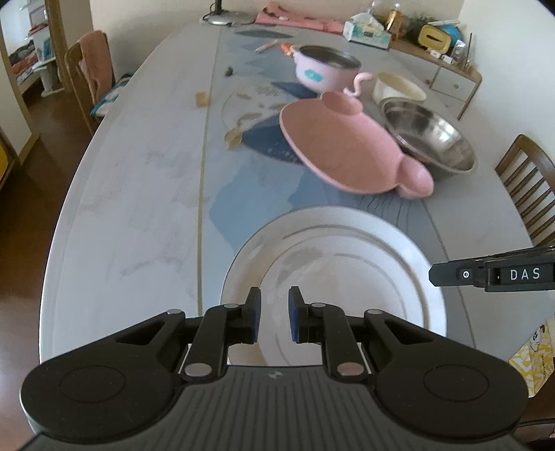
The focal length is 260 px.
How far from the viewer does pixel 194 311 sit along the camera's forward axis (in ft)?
0.716

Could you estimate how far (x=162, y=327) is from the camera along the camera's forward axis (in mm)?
79

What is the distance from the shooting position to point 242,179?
0.306 metres

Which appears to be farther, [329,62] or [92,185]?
[329,62]

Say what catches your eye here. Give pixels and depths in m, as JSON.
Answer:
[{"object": "tabletop", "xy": [138, 194], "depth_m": 0.278}, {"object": "bigger plate", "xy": [242, 264], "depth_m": 0.210}]

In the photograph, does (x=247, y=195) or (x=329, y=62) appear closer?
(x=247, y=195)

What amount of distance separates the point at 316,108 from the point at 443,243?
0.276 metres

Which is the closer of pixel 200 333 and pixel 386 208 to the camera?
pixel 200 333

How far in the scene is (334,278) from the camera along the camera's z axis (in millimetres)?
229

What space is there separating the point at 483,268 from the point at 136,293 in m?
0.286

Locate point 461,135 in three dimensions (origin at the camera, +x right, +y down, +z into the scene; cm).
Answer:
(34.3, -17.4, 35.8)

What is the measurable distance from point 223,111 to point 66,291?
342mm

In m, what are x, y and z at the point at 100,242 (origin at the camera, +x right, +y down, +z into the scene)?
(-0.191, 0.012, 0.239)

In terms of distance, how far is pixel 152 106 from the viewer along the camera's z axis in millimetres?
380

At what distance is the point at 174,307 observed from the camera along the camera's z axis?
0.712 feet

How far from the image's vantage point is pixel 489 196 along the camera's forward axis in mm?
365

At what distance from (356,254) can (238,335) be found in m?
0.165

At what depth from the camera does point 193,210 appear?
27.5 cm
